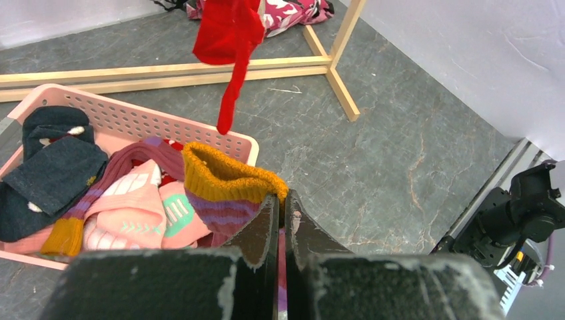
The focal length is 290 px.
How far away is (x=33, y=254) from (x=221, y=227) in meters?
0.30

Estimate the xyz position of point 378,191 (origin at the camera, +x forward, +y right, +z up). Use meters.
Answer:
(0.500, 0.159, -0.052)

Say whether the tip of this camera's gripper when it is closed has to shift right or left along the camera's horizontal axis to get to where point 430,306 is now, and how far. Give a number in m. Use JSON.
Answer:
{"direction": "right", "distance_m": 0.017}

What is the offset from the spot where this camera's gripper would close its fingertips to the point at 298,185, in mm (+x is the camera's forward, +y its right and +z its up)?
(322, 20, -21)

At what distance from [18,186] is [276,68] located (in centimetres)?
43.3

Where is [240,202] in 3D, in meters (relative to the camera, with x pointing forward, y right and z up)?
(0.143, -0.023, -0.021)

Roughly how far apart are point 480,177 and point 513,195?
14.6 centimetres

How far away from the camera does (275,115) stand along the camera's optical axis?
53.8cm

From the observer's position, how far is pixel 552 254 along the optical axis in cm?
50.0

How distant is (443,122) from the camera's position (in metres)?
0.64

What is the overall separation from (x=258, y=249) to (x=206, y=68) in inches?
19.30

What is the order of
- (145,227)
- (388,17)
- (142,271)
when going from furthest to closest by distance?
(388,17) → (145,227) → (142,271)

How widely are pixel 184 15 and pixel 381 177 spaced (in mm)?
538

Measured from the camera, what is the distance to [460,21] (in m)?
0.65

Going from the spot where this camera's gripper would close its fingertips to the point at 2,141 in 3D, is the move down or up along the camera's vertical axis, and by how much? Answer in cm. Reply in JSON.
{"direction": "up", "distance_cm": 4.1}

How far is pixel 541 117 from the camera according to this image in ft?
2.05

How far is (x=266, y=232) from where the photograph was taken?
0.09 metres

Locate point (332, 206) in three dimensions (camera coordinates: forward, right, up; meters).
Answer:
(0.466, 0.074, -0.073)

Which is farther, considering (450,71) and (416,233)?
(450,71)

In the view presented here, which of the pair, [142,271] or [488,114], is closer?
[142,271]

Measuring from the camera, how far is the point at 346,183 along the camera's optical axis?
494 millimetres

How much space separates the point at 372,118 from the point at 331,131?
0.11 meters

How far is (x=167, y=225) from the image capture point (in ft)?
1.03

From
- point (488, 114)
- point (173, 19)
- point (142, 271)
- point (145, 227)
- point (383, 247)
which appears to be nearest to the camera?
point (142, 271)

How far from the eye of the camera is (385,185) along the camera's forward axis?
0.51m

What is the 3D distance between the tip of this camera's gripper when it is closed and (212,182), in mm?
37

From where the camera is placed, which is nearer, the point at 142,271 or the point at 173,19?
the point at 142,271
